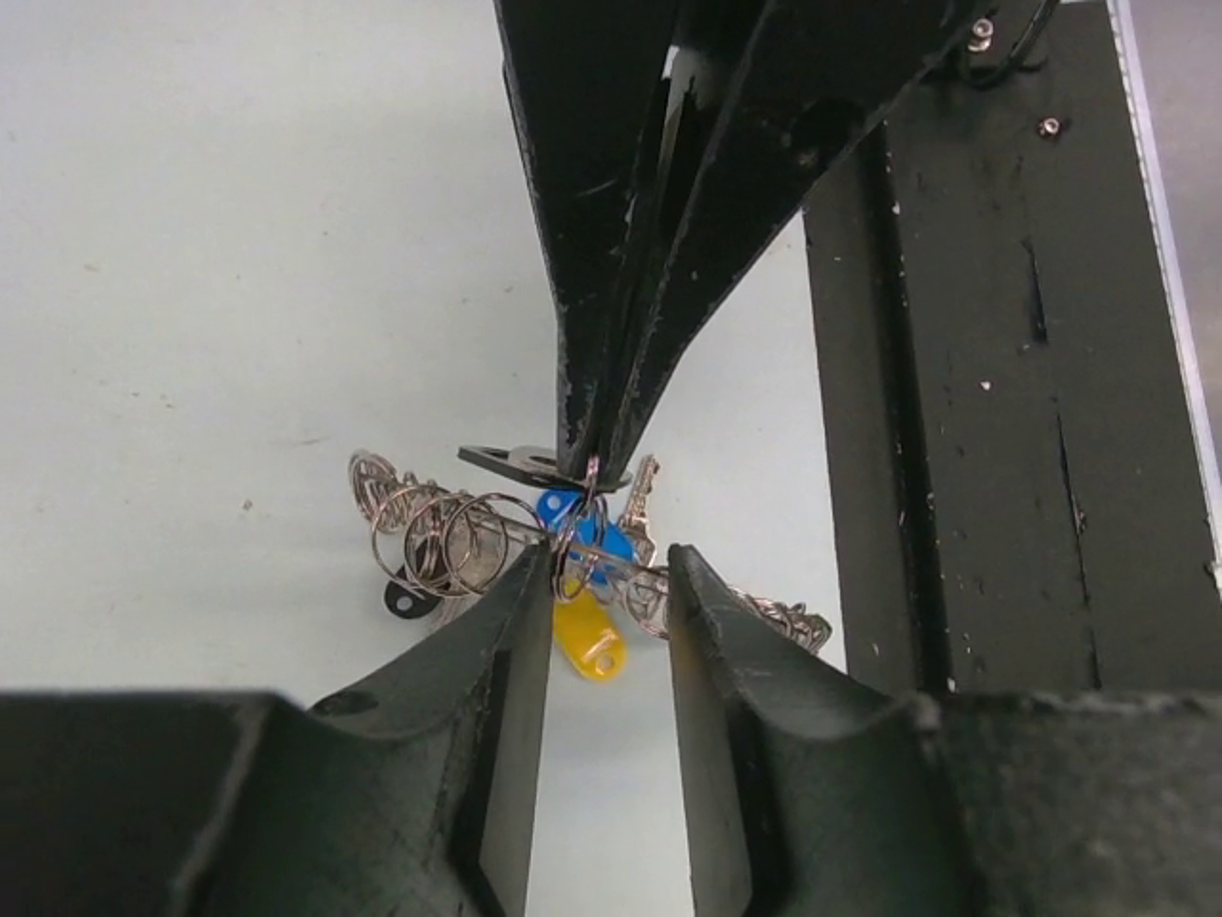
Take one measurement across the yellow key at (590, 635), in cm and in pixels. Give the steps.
Actual size ≈ 2.3 cm
Edge pixels: (564, 654), (611, 622)
Size in pixels = sqrt((611 - 564)^2 + (654 - 622)^2) = 57 px
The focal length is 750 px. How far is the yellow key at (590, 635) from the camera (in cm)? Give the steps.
Depth = focal length * actual size / size in pixels = 750 * 2.3 / 57 = 30.3 cm
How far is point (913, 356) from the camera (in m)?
0.329
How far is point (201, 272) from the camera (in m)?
0.329
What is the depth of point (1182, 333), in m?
0.333
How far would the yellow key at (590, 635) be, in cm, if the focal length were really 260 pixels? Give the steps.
Depth = focal length * actual size / size in pixels = 260 * 2.3 / 57 = 10.5 cm
